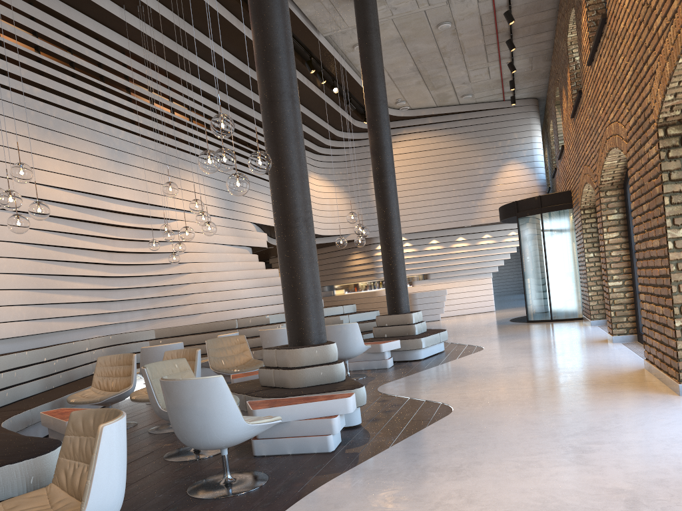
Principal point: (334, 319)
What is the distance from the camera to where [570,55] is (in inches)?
415

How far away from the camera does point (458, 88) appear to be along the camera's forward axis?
1538 centimetres

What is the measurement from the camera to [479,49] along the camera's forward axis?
12.9 metres

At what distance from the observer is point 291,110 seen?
17.8 ft

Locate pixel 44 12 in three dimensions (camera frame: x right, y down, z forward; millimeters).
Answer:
(-3725, -3936, 7545)

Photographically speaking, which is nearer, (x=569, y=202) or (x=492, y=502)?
(x=492, y=502)

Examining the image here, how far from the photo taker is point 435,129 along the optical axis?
17135 millimetres

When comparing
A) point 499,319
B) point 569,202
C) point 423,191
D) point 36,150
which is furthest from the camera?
point 423,191

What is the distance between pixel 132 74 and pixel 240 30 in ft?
6.73

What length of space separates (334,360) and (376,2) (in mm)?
6975

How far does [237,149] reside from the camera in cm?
1228

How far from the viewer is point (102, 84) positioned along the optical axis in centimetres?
841

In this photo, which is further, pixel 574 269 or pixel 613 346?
pixel 574 269

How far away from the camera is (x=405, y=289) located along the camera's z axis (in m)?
9.72

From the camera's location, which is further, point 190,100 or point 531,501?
point 190,100

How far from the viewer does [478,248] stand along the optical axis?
18.4 m

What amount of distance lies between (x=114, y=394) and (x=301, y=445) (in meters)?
2.57

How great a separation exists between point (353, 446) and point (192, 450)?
53.1 inches

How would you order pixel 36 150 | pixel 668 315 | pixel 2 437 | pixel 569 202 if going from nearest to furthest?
pixel 2 437 < pixel 668 315 < pixel 36 150 < pixel 569 202

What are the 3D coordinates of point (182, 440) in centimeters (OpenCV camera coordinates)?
(-95, 76, 368)

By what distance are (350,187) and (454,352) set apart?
9.36m

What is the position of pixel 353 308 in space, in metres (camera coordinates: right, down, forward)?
(0.38, -0.21, 11.73)

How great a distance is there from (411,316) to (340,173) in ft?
30.3
